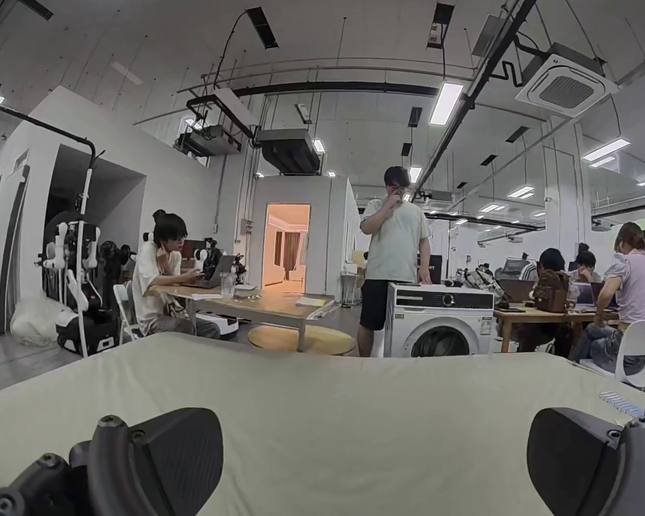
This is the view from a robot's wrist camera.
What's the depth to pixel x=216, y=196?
612.8 cm
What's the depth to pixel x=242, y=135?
603.1 cm
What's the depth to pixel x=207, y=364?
88.7 cm
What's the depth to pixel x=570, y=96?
196.8 cm
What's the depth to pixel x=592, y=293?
132.2 cm
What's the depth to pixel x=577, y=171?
448.5 cm
